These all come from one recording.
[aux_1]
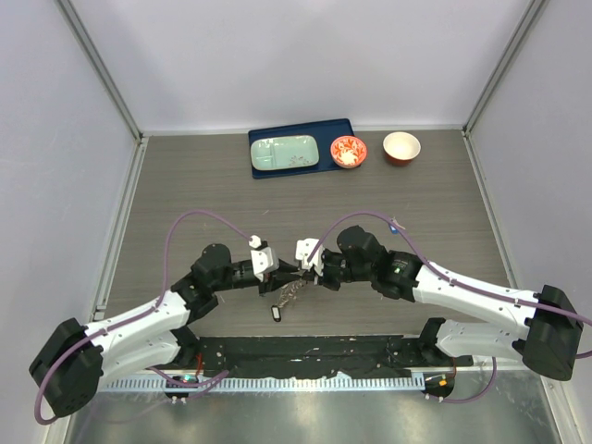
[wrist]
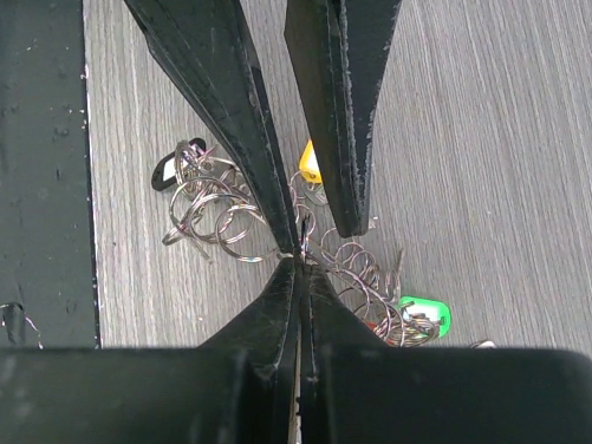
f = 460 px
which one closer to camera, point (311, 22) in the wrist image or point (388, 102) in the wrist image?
point (311, 22) in the wrist image
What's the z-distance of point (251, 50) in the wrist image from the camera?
3.7 in
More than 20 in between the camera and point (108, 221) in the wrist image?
no
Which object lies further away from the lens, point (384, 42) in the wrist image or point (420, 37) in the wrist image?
point (420, 37) in the wrist image
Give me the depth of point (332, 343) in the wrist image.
3.3 in
